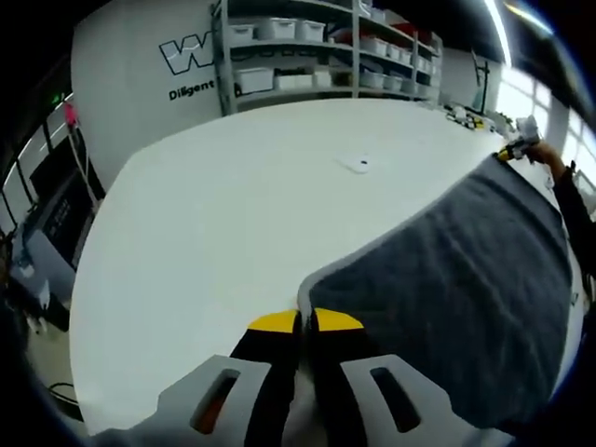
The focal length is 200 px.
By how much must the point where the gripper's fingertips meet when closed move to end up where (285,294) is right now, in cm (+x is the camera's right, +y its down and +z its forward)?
(-0.9, 0.3, 1.4)

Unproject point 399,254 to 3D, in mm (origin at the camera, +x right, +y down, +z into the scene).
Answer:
(84, 27, 152)

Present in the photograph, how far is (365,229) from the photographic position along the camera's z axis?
7.23 inches

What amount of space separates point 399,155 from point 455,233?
0.648 feet

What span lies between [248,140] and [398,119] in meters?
0.50

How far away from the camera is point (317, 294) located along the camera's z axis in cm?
12.7

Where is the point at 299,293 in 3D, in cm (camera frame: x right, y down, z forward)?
(-0.1, 4.9, 12.9)

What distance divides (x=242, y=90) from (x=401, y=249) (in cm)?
211.7

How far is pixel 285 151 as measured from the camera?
0.32 metres

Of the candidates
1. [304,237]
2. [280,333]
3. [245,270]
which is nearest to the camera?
[280,333]

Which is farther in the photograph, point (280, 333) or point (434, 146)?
point (434, 146)

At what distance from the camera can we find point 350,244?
0.17 meters

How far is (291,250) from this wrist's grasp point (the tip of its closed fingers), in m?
0.05

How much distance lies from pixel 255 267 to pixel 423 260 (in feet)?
0.47

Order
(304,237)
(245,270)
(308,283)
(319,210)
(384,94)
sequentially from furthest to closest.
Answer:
1. (384,94)
2. (319,210)
3. (304,237)
4. (245,270)
5. (308,283)

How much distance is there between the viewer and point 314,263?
159mm

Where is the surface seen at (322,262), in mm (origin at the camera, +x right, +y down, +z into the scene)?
(17, 32, 159)

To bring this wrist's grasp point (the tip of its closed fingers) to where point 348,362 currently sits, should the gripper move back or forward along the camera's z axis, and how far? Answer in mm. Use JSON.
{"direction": "back", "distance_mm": 66}

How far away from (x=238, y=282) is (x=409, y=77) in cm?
455.8

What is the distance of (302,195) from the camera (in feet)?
0.74

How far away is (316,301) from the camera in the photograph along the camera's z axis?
0.12 meters

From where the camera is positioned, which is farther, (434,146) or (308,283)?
(434,146)

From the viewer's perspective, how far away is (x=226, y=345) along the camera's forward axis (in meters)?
0.11

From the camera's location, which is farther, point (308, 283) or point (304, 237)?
point (304, 237)

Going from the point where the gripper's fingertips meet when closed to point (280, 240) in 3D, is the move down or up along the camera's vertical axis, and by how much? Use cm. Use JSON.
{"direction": "up", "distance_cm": 3.4}

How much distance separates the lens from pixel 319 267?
0.509ft

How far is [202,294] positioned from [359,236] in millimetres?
147
